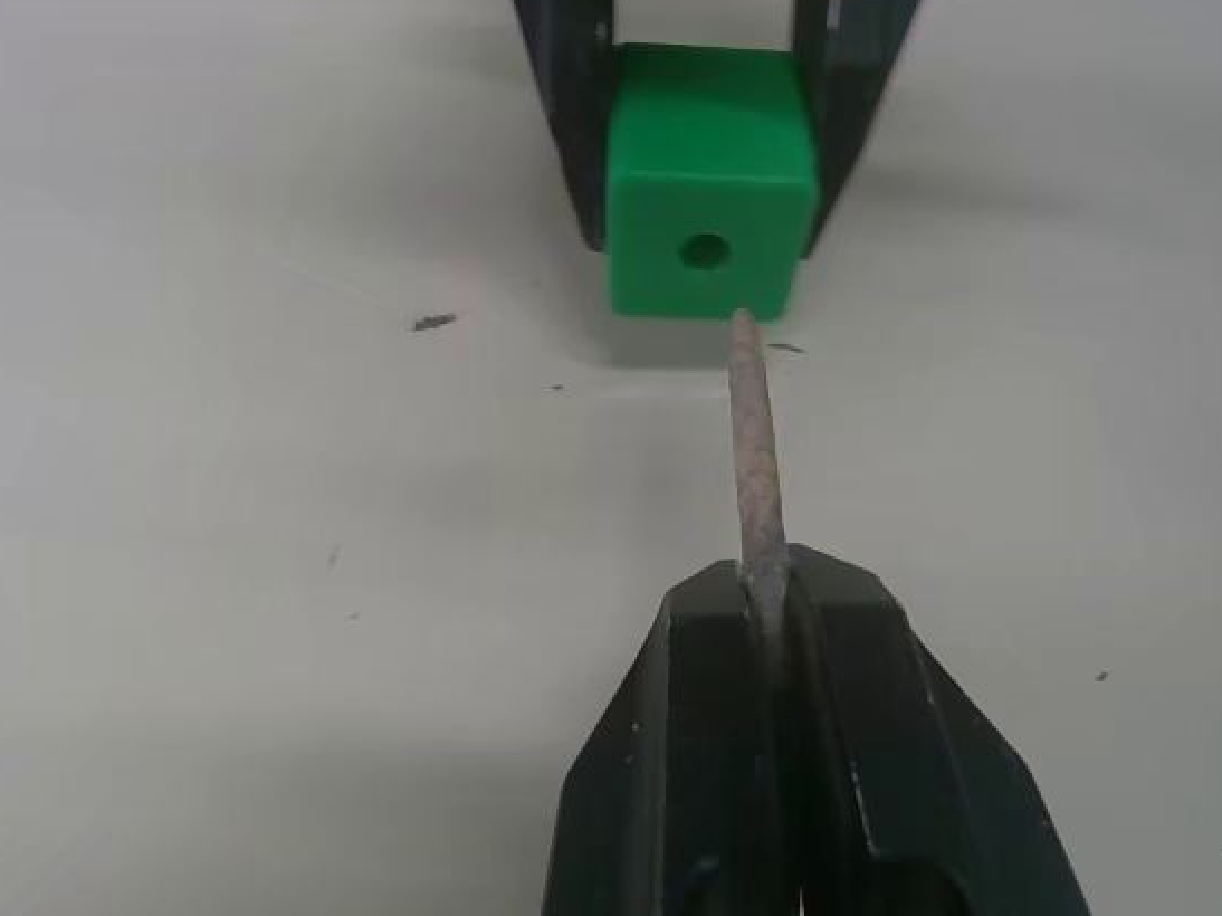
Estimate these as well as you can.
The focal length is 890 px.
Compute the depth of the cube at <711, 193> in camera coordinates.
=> approx. 4.6 in
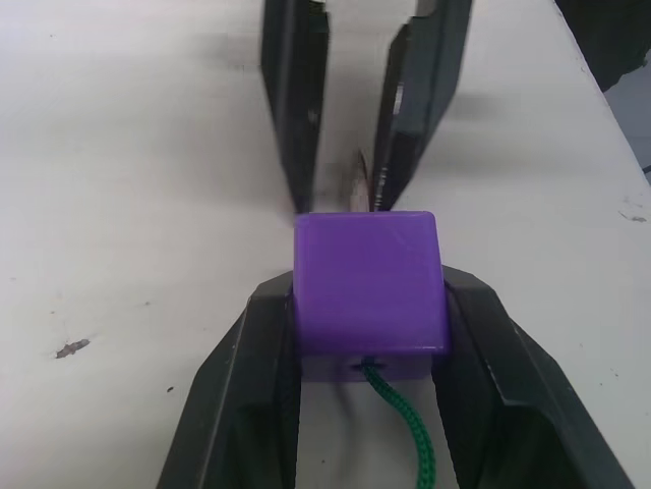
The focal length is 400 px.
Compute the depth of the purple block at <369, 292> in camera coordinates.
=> approx. 3.0 in
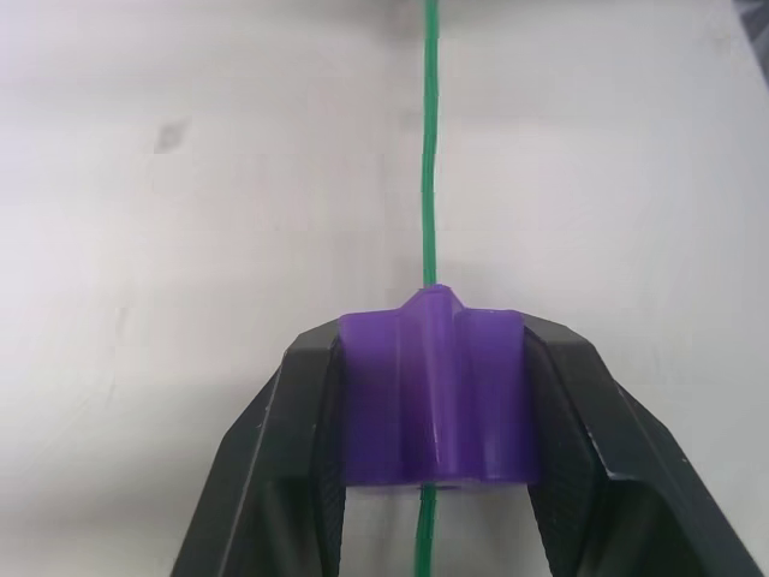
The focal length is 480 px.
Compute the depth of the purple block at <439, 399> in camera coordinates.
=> approx. 2.8 in
